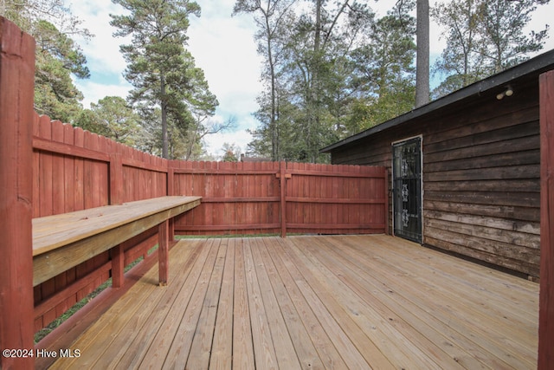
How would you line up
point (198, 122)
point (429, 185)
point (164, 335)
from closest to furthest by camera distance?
point (164, 335) → point (429, 185) → point (198, 122)

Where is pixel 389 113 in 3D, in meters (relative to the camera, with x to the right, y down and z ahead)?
(4.46, -2.84, 9.08)

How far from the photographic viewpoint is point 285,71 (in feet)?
32.4

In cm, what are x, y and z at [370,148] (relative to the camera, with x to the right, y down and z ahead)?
(235, -91, 575)

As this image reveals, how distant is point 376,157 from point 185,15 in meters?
13.1

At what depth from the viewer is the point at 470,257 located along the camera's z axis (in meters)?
3.34

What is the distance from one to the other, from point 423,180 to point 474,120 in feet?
4.01

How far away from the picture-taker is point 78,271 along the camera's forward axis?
174 centimetres

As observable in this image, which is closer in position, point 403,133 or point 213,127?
point 403,133

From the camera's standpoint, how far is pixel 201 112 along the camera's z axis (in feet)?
61.2

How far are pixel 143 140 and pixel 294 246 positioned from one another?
19894 mm

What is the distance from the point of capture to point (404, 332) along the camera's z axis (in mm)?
1640

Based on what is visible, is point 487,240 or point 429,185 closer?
point 487,240

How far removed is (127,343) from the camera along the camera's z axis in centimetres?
149

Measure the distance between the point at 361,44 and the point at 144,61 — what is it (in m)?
10.9

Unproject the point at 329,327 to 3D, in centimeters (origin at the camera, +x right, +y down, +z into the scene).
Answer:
(38, 104, 167)

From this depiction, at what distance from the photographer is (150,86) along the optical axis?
521 inches

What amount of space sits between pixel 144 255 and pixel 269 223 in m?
2.37

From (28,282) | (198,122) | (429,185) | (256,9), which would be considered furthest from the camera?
(198,122)

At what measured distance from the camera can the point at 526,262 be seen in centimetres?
268

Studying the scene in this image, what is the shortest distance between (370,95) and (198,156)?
1990cm

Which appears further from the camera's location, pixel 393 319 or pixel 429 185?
pixel 429 185

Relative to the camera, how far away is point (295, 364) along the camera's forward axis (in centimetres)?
132
